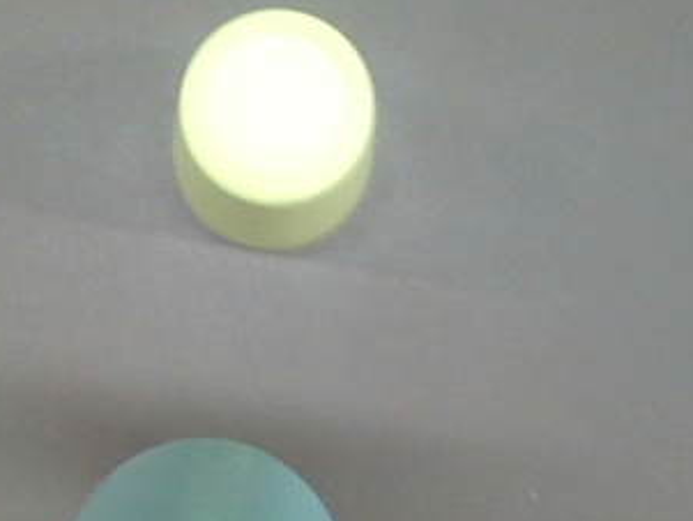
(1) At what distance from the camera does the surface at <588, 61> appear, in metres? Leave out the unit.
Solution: 0.357
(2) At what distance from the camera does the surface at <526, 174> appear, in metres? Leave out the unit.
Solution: 0.354
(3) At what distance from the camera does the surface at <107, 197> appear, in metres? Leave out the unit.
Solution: 0.337
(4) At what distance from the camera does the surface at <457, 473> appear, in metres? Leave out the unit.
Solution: 0.347
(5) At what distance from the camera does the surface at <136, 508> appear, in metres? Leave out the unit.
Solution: 0.160
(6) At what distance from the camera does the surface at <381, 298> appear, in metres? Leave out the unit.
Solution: 0.347
